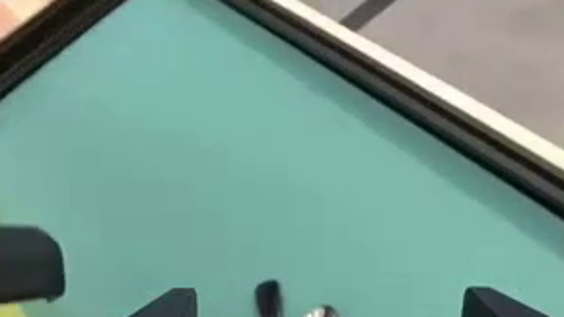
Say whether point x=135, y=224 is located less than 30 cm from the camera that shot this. no
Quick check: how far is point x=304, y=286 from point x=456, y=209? Just about 11 cm.
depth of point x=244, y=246 It's 43 cm away.
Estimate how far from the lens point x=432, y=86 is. It's 45 cm away.
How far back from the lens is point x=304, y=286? Its depth is about 40 cm.
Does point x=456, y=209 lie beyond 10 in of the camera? yes
